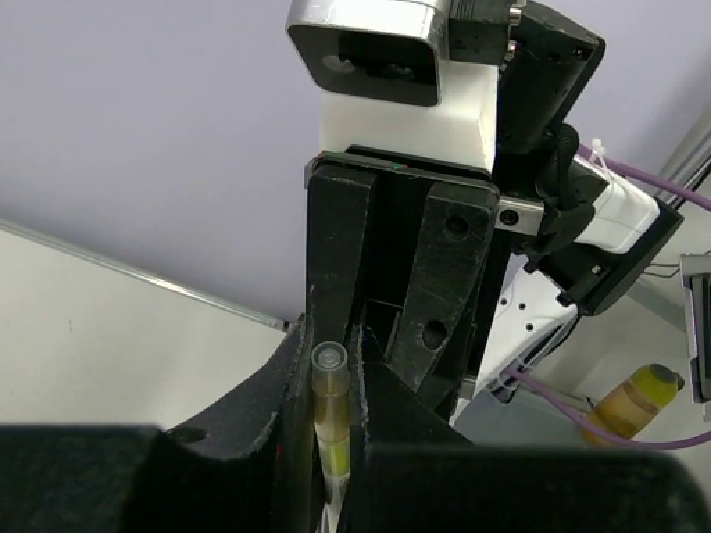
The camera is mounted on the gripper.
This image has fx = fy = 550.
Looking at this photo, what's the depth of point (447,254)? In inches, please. 6.4 inches
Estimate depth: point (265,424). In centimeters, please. 7.9 centimeters
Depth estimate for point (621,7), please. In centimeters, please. 63.0 centimeters
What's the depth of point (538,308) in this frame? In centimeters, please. 52.4 centimeters
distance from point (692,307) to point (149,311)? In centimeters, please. 66.8 centimeters
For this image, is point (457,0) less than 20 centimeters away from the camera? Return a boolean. true
